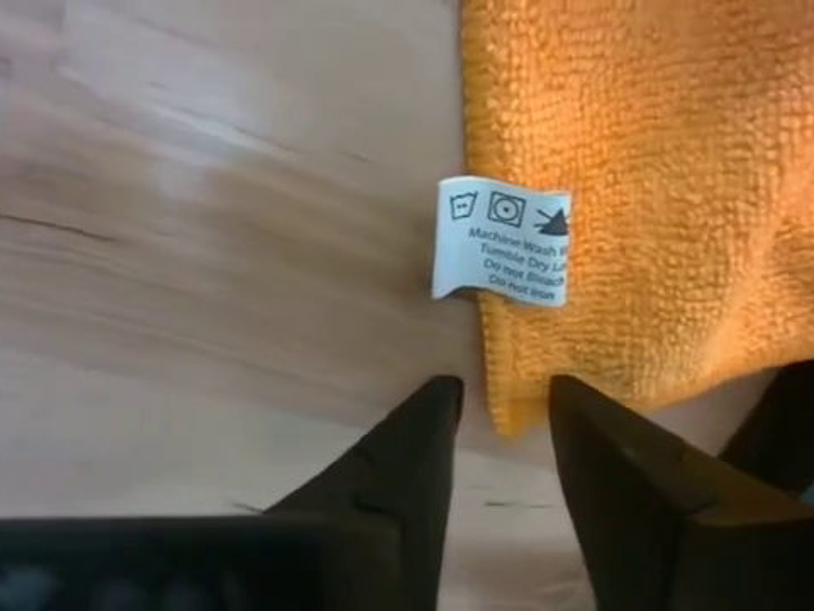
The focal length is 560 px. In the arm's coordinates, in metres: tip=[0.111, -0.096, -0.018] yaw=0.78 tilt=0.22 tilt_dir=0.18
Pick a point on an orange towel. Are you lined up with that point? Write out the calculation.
Orange towel: pixel (718, 170)
Spot straight below the gripper: (514, 396)
Error right in the picture ≈ 0.025 m
Error up in the picture ≈ 0.047 m
Picture right, in the arm's axes = (cos(yaw), sin(yaw)) = (cos(0.78), sin(0.78)) = (0.711, 0.703)
Picture up, in the arm's axes = (-sin(yaw), cos(yaw)) = (-0.703, 0.711)
Move = error right × picture right + error up × picture up = 0.025 × (0.711, 0.703) + 0.047 × (-0.703, 0.711) = (-0.015, 0.051) m
Goal = tip + move = (0.111, -0.096) + (-0.015, 0.051) = (0.096, -0.045) m
Distance to move = √((-0.015)² + 0.051²) = 0.053 m
Lined up (within 0.02 m)? 0.053 ≥ 0.02, so no
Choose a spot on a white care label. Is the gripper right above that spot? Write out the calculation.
White care label: pixel (502, 241)
Spot straight below the gripper: (514, 396)
Error right in the picture ≈ -0.007 m
Error up in the picture ≈ 0.039 m
Picture right, in the arm's axes = (cos(yaw), sin(yaw)) = (cos(0.78), sin(0.78)) = (0.711, 0.703)
Picture up, in the arm's axes = (-sin(yaw), cos(yaw)) = (-0.703, 0.711)
Move = error right × picture right + error up × picture up = -0.007 × (0.711, 0.703) + 0.039 × (-0.703, 0.711) = (-0.032, 0.023) m
Goal = tip + move = (0.111, -0.096) + (-0.032, 0.023) = (0.079, -0.073) m
Distance to move = √((-0.032)² + 0.023²) = 0.039 m
Lined up (within 0.02 m)? 0.039 ≥ 0.02, so no
